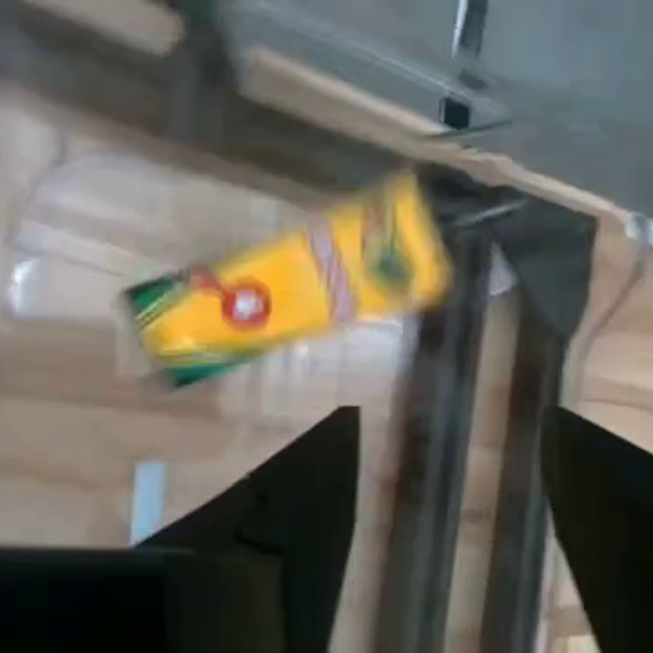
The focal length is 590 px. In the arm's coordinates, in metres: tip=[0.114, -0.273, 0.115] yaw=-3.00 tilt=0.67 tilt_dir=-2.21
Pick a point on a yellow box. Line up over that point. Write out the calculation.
Yellow box: pixel (285, 282)
Going straight down, the gripper lands at: (258, 407)
Offset right in the picture ≈ -0.001 m
Offset up in the picture ≈ 0.043 m
Picture right, in the arm's axes = (cos(yaw), sin(yaw)) = (cos(-3.00), sin(-3.00)) = (-0.990, -0.141)
Picture up, in the arm's axes = (-sin(yaw), cos(yaw)) = (0.141, -0.990)
Move = offset right × picture right + offset up × picture up = -0.001 × (-0.990, -0.141) + 0.043 × (0.141, -0.990) = (0.007, -0.042) m
Target = tip + move = (0.114, -0.273) + (0.007, -0.042) = (0.121, -0.315) m
Distance to move = √(0.007² + (-0.042)²) = 0.043 m
Lined up already (within 0.02 m)? 0.043 ≥ 0.02, so no
